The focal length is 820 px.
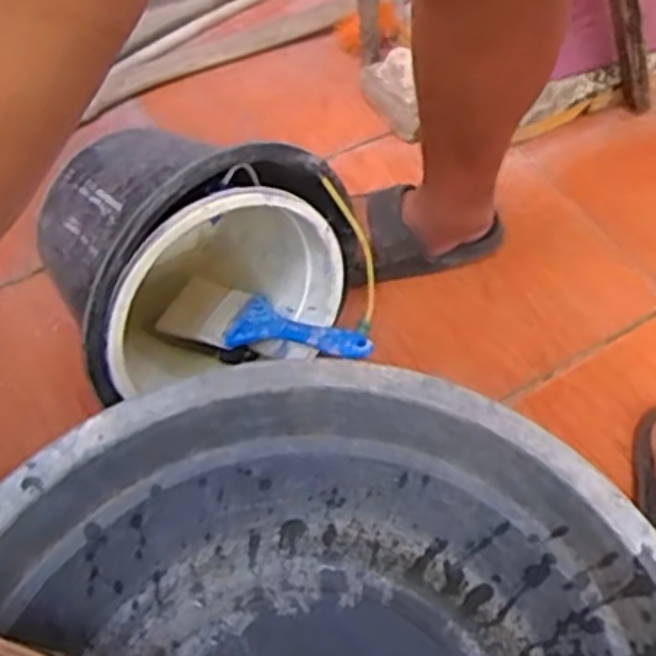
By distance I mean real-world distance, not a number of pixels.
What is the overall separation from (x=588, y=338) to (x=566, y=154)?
0.935 feet

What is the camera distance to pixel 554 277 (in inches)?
38.49

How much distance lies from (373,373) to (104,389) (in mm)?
218

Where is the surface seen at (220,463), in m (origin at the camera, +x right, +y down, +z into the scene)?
(-0.082, 0.104, 0.643)

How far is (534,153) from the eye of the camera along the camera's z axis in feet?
3.466

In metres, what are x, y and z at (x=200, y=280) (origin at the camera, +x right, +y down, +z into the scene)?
(-0.134, -0.051, 0.869)

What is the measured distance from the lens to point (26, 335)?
2.878 feet

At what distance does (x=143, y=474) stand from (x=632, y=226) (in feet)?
2.304

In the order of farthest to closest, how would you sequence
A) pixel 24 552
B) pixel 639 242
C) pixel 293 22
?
1. pixel 293 22
2. pixel 639 242
3. pixel 24 552

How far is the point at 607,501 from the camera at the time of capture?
1.854ft

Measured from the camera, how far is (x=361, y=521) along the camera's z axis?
0.715 metres

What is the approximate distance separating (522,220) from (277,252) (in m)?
0.357

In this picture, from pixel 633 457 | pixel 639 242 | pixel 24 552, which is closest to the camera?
pixel 24 552

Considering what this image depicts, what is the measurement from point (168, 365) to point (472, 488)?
0.327 metres

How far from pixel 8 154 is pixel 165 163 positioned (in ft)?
1.145

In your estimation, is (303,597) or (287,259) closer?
(303,597)

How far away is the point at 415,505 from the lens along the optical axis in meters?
0.680

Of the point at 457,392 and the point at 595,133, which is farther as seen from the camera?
the point at 595,133

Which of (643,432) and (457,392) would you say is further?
(643,432)

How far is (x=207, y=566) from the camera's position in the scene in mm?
731

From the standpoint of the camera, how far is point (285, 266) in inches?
32.86

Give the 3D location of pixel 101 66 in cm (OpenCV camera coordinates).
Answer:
(-9.5, -11.0, 34.4)

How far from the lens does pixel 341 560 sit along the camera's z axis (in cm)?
75.1
